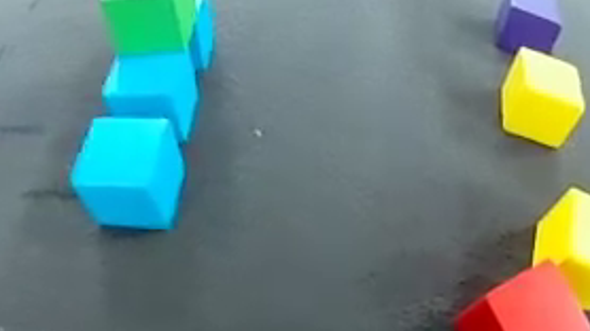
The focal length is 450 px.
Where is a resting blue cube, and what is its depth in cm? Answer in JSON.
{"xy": [130, 166], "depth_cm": 14.4}
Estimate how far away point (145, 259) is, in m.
0.161
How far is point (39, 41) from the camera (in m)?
0.229
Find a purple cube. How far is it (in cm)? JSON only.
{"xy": [527, 20], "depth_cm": 18.6}
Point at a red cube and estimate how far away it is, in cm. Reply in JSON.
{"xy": [527, 325], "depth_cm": 11.2}
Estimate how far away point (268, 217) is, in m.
0.166
